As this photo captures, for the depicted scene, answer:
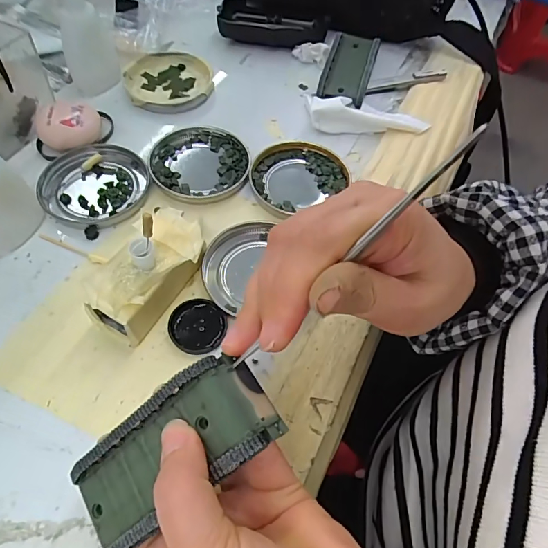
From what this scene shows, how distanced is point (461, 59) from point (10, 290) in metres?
0.472

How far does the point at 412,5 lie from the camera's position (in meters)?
0.434

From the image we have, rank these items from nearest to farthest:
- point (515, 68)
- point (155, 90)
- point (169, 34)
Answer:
point (155, 90)
point (169, 34)
point (515, 68)

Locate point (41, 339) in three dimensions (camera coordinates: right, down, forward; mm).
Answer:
(-144, 41, 251)

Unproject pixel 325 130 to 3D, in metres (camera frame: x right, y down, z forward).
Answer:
(0.046, -0.127, 0.366)

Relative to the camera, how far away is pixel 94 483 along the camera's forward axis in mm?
182

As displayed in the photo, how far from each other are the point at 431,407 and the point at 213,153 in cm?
25.6

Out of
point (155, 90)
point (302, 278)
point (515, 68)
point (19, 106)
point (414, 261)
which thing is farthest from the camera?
point (515, 68)

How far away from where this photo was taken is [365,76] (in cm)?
37.5

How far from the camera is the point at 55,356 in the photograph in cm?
24.4

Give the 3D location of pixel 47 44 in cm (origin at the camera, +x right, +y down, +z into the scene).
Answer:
(-21.3, -21.5, 38.5)

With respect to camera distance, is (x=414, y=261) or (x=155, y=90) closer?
(x=414, y=261)

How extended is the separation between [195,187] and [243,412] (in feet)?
0.681

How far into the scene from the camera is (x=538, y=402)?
17.6 cm

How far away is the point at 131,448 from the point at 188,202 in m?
0.190

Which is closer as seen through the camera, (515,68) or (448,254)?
(448,254)

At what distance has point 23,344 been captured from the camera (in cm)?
24.8

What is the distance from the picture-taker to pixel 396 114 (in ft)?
1.227

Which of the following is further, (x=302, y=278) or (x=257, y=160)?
(x=257, y=160)

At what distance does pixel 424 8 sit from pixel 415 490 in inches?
18.09

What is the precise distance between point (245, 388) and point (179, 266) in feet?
0.337

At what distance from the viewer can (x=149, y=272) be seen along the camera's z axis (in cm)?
24.2

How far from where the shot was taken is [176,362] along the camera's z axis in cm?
24.9
